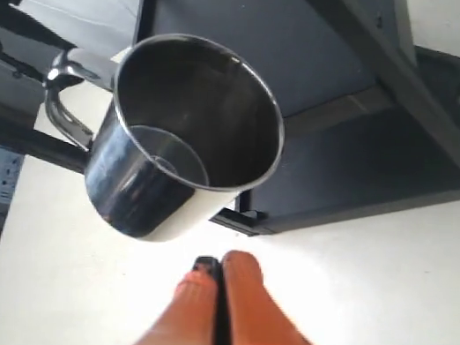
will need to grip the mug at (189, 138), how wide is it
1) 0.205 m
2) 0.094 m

2

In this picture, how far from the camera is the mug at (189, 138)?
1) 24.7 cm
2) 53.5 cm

1

